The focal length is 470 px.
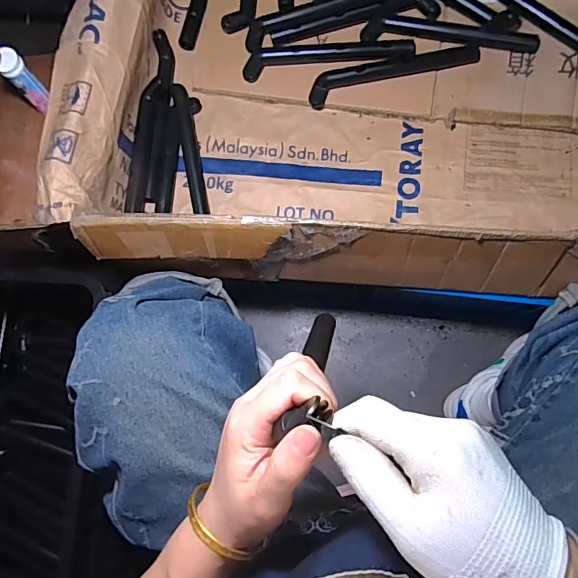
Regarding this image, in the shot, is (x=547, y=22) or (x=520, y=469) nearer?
(x=520, y=469)

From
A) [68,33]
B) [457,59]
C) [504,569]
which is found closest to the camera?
[504,569]

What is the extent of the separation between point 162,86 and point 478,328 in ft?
2.137

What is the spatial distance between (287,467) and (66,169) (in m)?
0.477

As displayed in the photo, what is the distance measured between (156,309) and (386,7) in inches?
21.38

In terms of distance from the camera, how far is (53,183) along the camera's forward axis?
0.569 meters

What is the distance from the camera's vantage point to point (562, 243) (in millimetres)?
522

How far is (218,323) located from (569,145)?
55.3cm

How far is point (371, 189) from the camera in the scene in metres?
0.669

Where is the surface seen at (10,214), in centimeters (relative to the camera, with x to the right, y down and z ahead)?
(-39.9, -10.5, 71.3)

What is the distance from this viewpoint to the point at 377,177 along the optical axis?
67.4 cm

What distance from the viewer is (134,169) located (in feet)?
2.211

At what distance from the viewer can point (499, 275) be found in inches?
23.32

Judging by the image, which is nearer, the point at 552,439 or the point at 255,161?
the point at 552,439

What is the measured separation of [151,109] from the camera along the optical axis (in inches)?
27.00

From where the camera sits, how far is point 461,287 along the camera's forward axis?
621 millimetres

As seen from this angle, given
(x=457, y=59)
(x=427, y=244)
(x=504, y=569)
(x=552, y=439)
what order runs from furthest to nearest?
(x=457, y=59) → (x=427, y=244) → (x=552, y=439) → (x=504, y=569)

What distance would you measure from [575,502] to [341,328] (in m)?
0.519

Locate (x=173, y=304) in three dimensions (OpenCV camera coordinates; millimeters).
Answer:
(-109, 16, 458)

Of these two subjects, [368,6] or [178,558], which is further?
[368,6]

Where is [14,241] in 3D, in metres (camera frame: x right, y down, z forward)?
(-0.417, -0.071, 0.753)

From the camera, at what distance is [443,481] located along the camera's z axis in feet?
0.695

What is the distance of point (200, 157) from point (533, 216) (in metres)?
0.479
